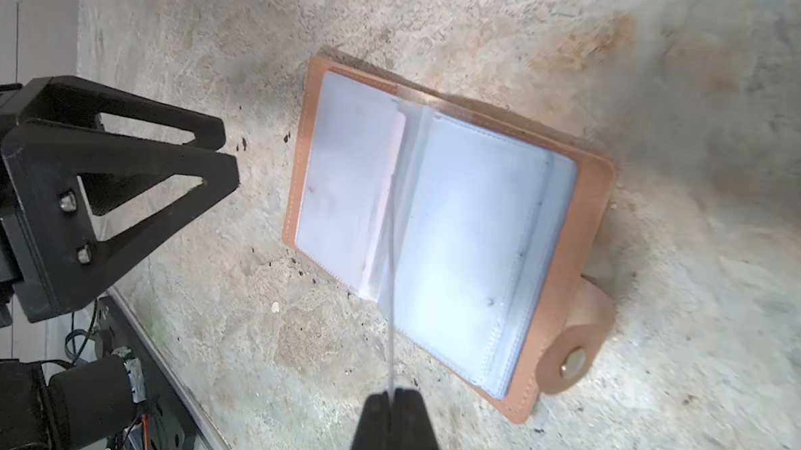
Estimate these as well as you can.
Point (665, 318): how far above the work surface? Approximately 0.000m.
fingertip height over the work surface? Approximately 0.101m.
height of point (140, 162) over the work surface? Approximately 0.092m.
